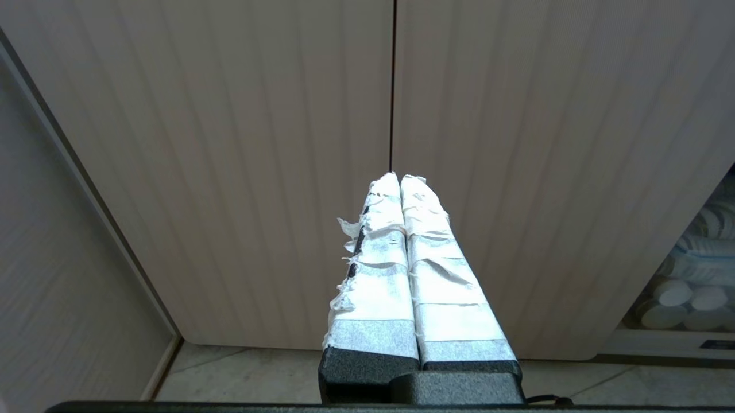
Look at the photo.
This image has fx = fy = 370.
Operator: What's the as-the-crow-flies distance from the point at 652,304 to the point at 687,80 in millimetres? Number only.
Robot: 501
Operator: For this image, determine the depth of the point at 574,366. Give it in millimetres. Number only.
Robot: 768
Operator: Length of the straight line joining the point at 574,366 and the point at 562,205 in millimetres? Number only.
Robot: 462
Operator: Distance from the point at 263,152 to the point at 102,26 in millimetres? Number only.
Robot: 198
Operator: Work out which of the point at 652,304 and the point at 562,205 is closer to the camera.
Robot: point at 562,205
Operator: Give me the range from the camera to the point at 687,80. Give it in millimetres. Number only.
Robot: 379
